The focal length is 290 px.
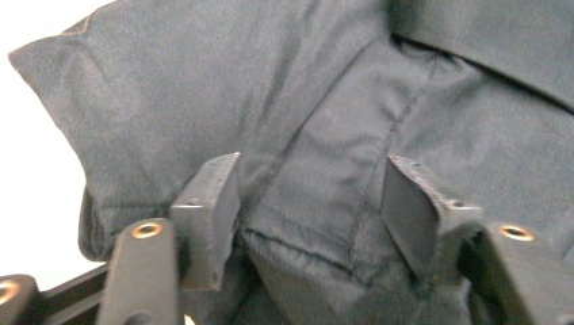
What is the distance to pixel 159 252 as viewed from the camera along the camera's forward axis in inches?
2.40

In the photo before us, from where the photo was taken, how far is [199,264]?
0.07 meters

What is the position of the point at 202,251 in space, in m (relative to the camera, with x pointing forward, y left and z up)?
(0.073, 0.021, -0.022)

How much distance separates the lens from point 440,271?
0.248 ft

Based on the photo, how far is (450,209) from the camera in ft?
0.23

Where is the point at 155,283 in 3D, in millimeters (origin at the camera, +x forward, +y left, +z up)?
(54, 24, -22)

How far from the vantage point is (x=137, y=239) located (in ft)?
0.21

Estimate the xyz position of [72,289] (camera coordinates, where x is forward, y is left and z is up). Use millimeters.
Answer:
(63, 46, -27)

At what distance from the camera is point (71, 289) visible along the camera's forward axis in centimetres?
6.3

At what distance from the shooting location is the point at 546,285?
5.3 cm

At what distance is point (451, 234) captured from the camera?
0.07 meters

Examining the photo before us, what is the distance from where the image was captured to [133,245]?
6.2 centimetres
